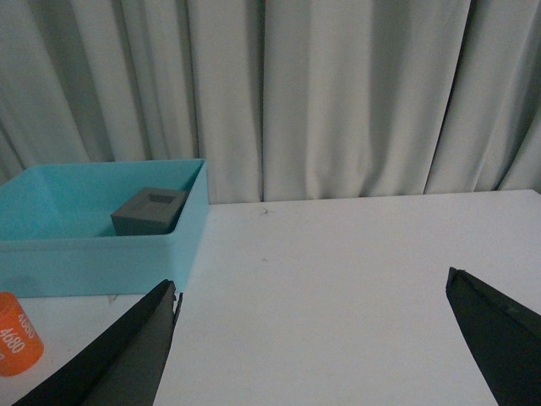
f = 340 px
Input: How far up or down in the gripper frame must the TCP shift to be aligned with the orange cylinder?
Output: 232 millimeters down
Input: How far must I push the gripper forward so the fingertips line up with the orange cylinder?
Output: 153 millimeters
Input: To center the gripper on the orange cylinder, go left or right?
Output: left
